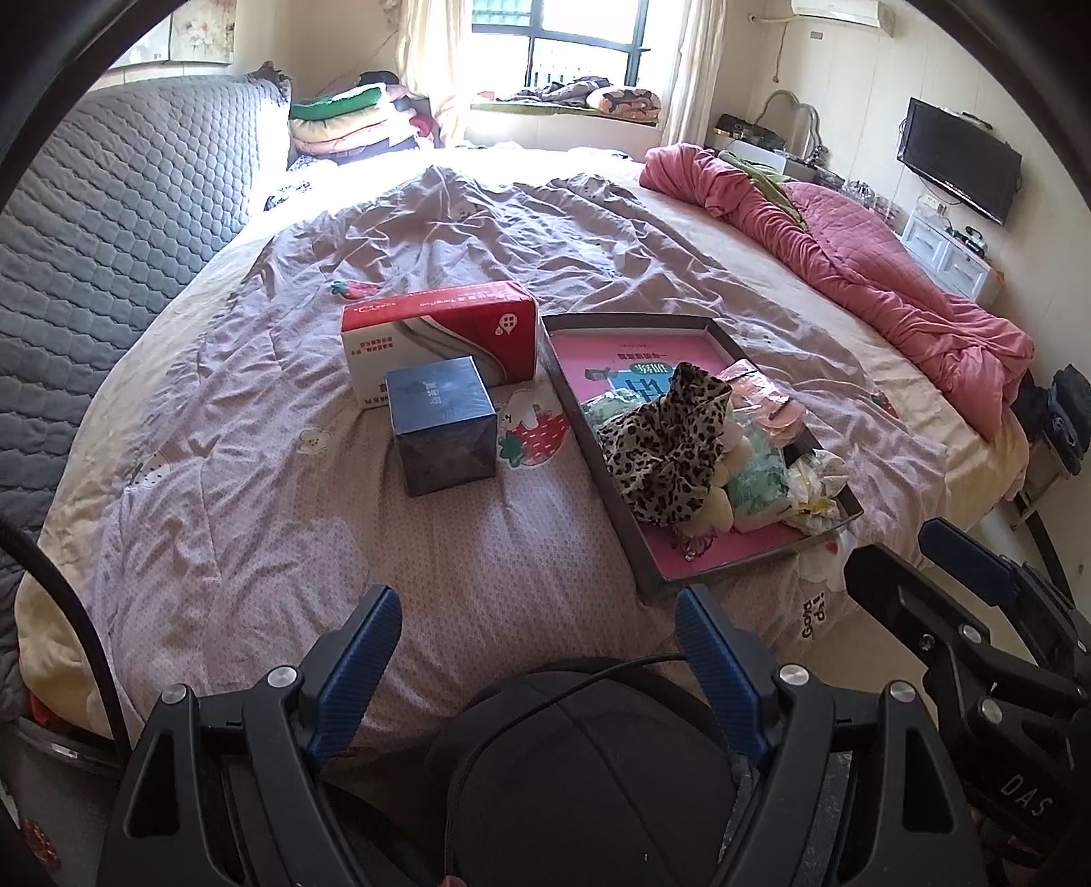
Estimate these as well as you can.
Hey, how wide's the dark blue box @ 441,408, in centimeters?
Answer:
7.2cm
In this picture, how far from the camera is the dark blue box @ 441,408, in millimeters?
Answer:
289mm
